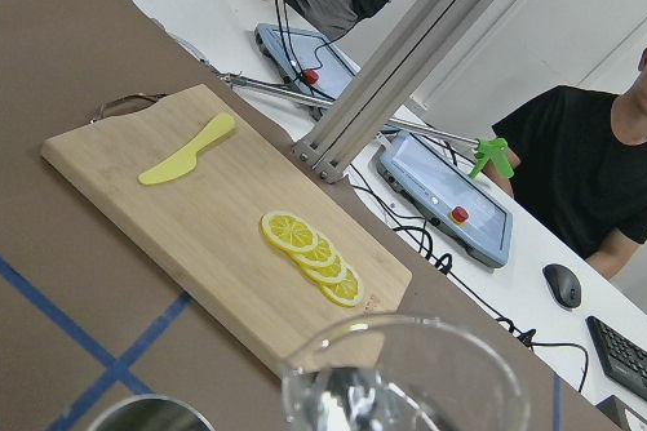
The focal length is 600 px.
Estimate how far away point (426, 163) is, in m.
1.177
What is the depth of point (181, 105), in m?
0.635
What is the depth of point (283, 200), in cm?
62.6
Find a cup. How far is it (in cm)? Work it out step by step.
Location: (389, 391)
Edges: (283, 392), (523, 392)
Span in the image = 523 − 283 = 240 px
True span ≈ 4.8 cm
Distance from the camera = focal length × true span / span in the image = 600 × 4.8 / 240 = 12.0 cm
